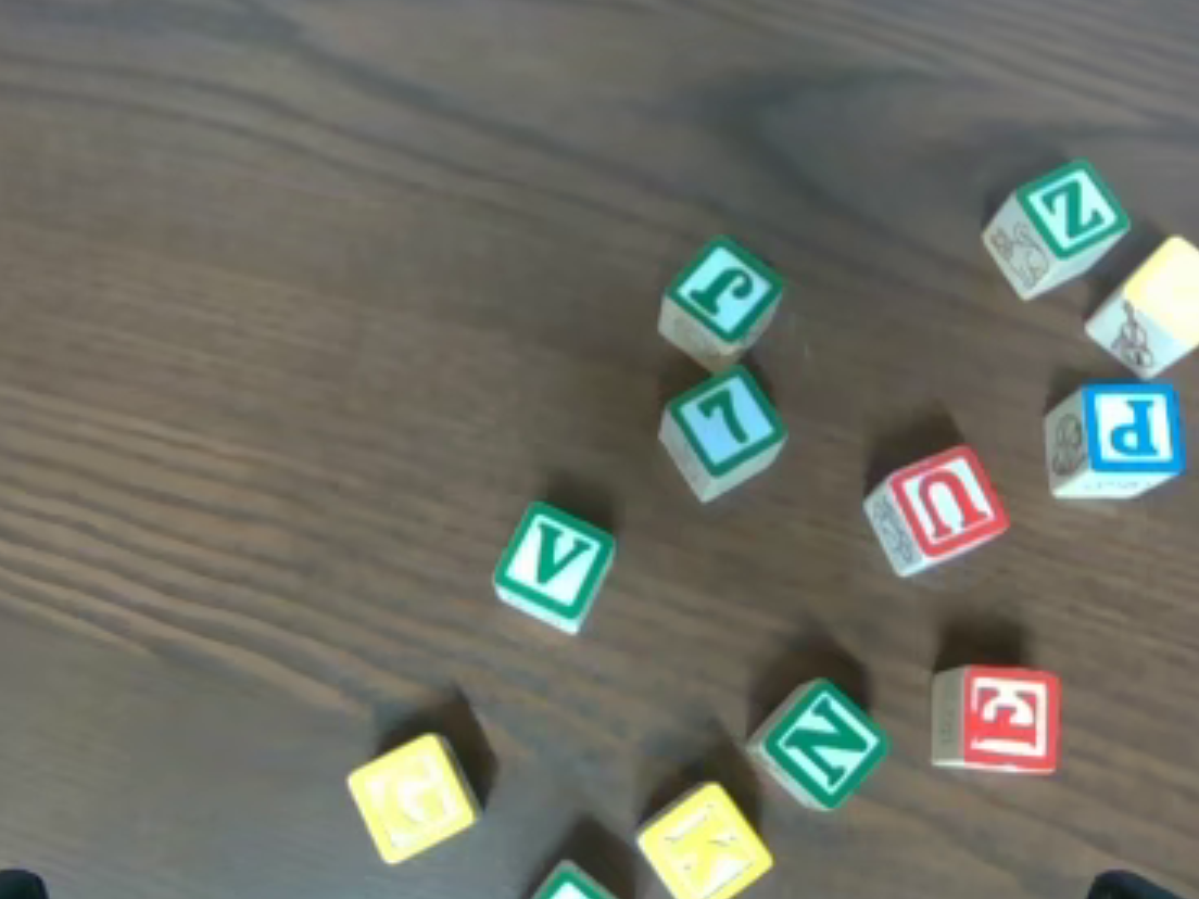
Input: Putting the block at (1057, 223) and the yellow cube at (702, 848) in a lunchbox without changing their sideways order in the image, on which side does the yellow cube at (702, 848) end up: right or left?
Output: left
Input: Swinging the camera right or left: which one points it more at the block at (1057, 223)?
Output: right
